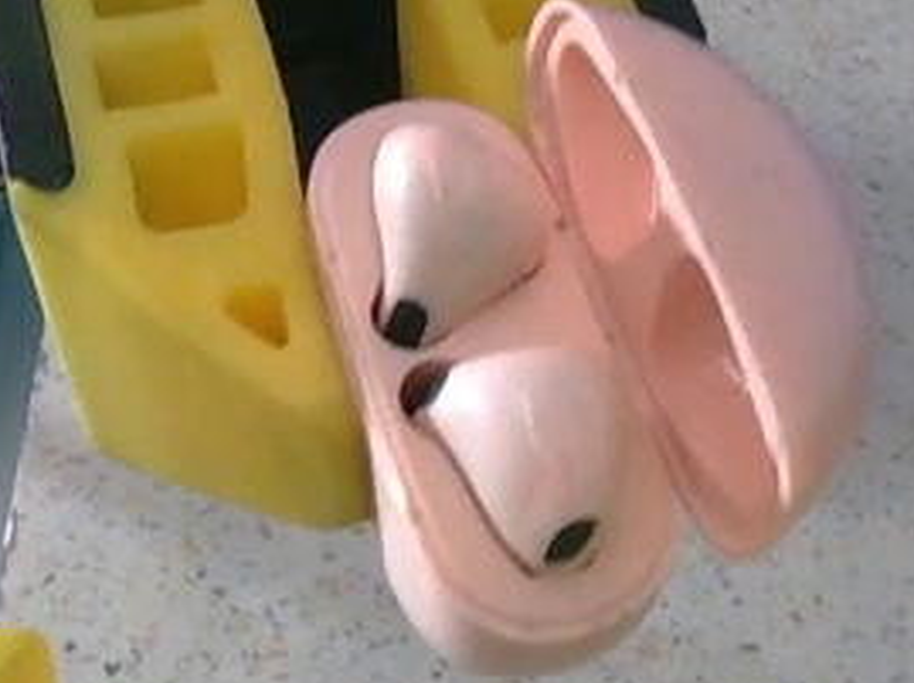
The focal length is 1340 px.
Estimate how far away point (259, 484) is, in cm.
11.7
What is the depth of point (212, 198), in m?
0.122
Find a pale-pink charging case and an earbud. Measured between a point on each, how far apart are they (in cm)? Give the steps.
Pale-pink charging case: at (698, 270), depth ≈ 10.1 cm
Earbud: at (463, 205), depth ≈ 10.7 cm
Offset across the image ≈ 1.9 cm
Depth offset = 10.7 - 10.1 = 0.6 cm
Straight-line distance = √(offset across the image² + depth offset²) = √(1.9² + 0.6²) = 2.0 cm
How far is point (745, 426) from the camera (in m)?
0.098
